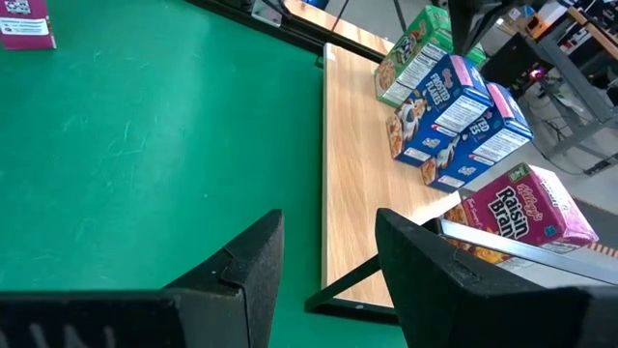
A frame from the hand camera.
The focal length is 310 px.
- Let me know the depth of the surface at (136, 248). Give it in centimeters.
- Approximately 26.4 centimeters.
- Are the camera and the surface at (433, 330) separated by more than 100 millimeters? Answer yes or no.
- No.
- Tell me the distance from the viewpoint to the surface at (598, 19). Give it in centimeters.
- Approximately 268.4 centimeters.
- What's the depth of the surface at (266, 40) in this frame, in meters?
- Approximately 0.520 meters.
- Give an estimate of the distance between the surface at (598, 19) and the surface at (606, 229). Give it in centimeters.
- Approximately 179.6 centimeters.
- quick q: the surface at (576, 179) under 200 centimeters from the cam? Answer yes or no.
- No.
